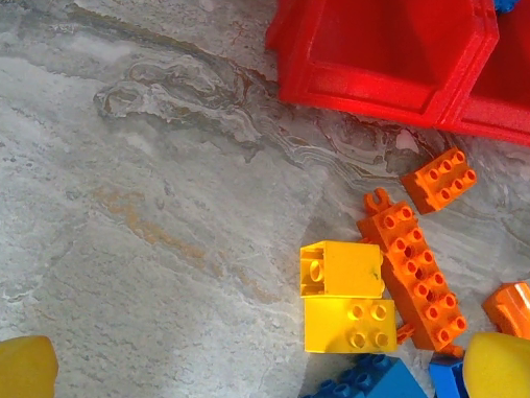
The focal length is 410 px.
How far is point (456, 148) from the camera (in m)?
0.309
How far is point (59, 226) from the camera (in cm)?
21.8
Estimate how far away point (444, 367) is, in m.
0.258
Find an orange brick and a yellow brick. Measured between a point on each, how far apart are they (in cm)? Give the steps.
Orange brick: pixel (446, 178), depth: about 29.7 cm
Yellow brick: pixel (336, 268), depth: about 23.4 cm
Difference across the image: about 10.9 cm
Depth difference = 29.7 - 23.4 = 6.3 cm
Distance = sqrt(difference across the image^2 + depth difference^2) = sqrt(10.9^2 + 6.3^2) = 12.6 cm
